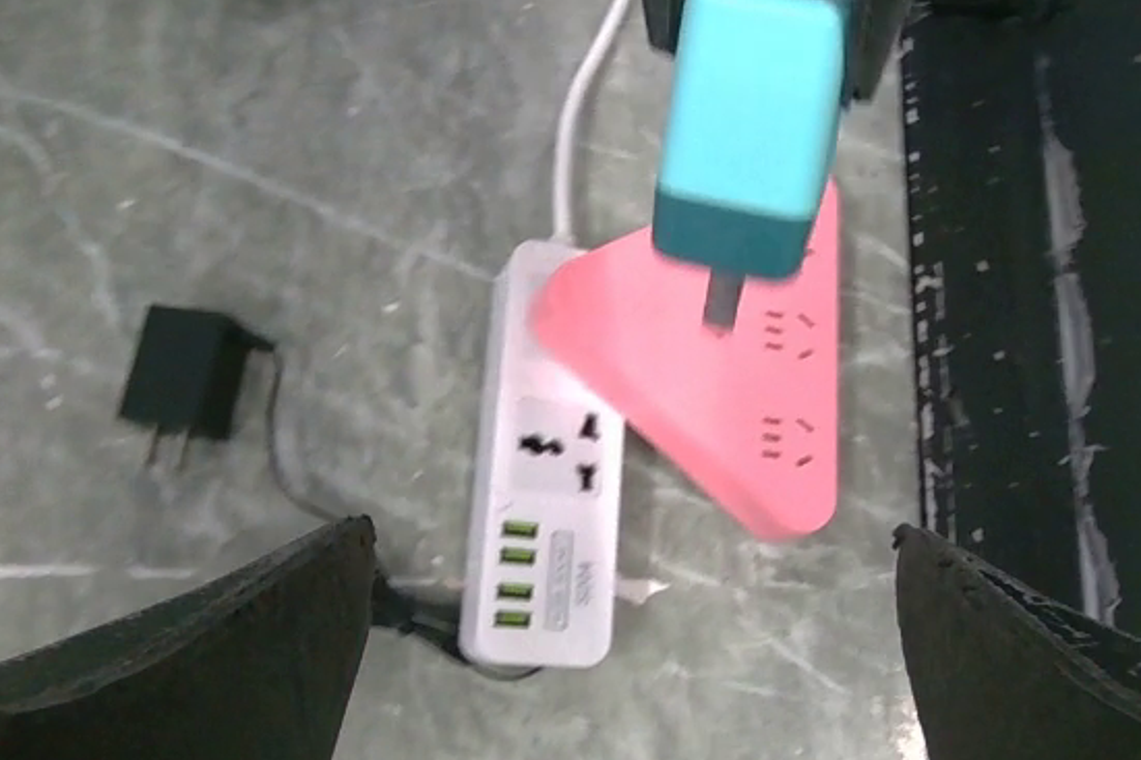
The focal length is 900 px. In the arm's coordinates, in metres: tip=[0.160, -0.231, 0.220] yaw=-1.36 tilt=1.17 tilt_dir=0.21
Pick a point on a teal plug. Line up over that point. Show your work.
Teal plug: pixel (752, 125)
Spot straight below the gripper: (656, 631)
Offset right in the image ≈ 0.018 m
Offset up in the image ≈ 0.060 m
Image right, in the arm's axes = (cos(yaw), sin(yaw)) = (cos(-1.36), sin(-1.36)) = (0.209, -0.978)
Image up, in the arm's axes = (-sin(yaw), cos(yaw)) = (0.978, 0.209)
Move = offset right × image right + offset up × image up = 0.018 × (0.209, -0.978) + 0.060 × (0.978, 0.209) = (0.062, -0.005) m
Goal = tip + move = (0.160, -0.231) + (0.062, -0.005) = (0.222, -0.236) m
Length of the move = √(0.062² + (-0.005)²) = 0.062 m
Lined up before the move (within 0.02 m)? 0.062 ≥ 0.02, so no
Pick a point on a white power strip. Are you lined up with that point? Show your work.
White power strip: pixel (545, 508)
Spot straight below the gripper: (656, 631)
Offset right in the image ≈ -0.040 m
Offset up in the image ≈ 0.040 m
Image right, in the arm's axes = (cos(yaw), sin(yaw)) = (cos(-1.36), sin(-1.36)) = (0.209, -0.978)
Image up, in the arm's axes = (-sin(yaw), cos(yaw)) = (0.978, 0.209)
Move = offset right × image right + offset up × image up = -0.040 × (0.209, -0.978) + 0.040 × (0.978, 0.209) = (0.031, 0.047) m
Goal = tip + move = (0.160, -0.231) + (0.031, 0.047) = (0.191, -0.184) m
Length of the move = √(0.031² + 0.047²) = 0.056 m
Lined up (within 0.02 m)? 0.056 ≥ 0.02, so no
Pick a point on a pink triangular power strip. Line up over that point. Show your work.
Pink triangular power strip: pixel (723, 398)
Spot straight below the gripper: (656, 631)
Offset right in the image ≈ 0.024 m
Offset up in the image ≈ 0.080 m
Image right, in the arm's axes = (cos(yaw), sin(yaw)) = (cos(-1.36), sin(-1.36)) = (0.209, -0.978)
Image up, in the arm's axes = (-sin(yaw), cos(yaw)) = (0.978, 0.209)
Move = offset right × image right + offset up × image up = 0.024 × (0.209, -0.978) + 0.080 × (0.978, 0.209) = (0.083, -0.007) m
Goal = tip + move = (0.160, -0.231) + (0.083, -0.007) = (0.243, -0.238) m
Length of the move = √(0.083² + (-0.007)²) = 0.083 m
Lined up before the move (within 0.02 m)? 0.083 ≥ 0.02, so no
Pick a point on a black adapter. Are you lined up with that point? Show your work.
Black adapter: pixel (191, 353)
Spot straight below the gripper: (656, 631)
Offset right in the image ≈ -0.185 m
Offset up in the image ≈ 0.103 m
Image right, in the arm's axes = (cos(yaw), sin(yaw)) = (cos(-1.36), sin(-1.36)) = (0.209, -0.978)
Image up, in the arm's axes = (-sin(yaw), cos(yaw)) = (0.978, 0.209)
Move = offset right × image right + offset up × image up = -0.185 × (0.209, -0.978) + 0.103 × (0.978, 0.209) = (0.062, 0.202) m
Goal = tip + move = (0.160, -0.231) + (0.062, 0.202) = (0.222, -0.029) m
Length of the move = √(0.062² + 0.202²) = 0.211 m
Lined up (within 0.02 m)? 0.211 ≥ 0.02, so no
